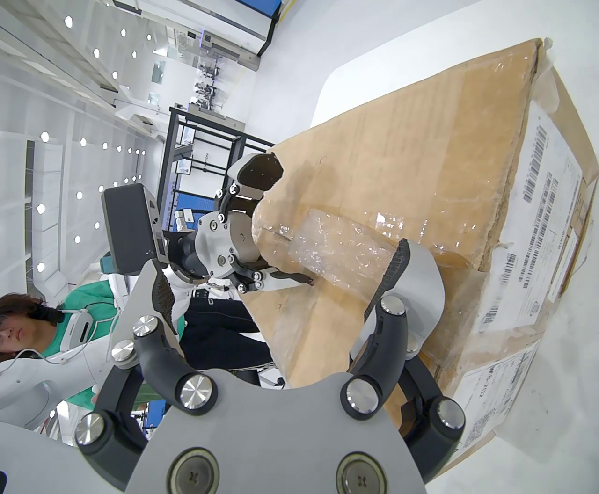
Determine the distance from the tape at pixel <346, 248> to the point at <508, 202>.
a) 4.9 cm b) 9.3 cm
b)

does the point at <167, 10> sit closer to the lens than the box at pixel <421, 154> does
a) No b) Yes
a)

How far is the tape at pixel <346, 248> from where the picture was taken?
a) 16.0 cm b) 9.7 cm
a)

I want to know how far the point at <210, 230> is from the camera.
a) 11.8 cm b) 24.4 cm
b)

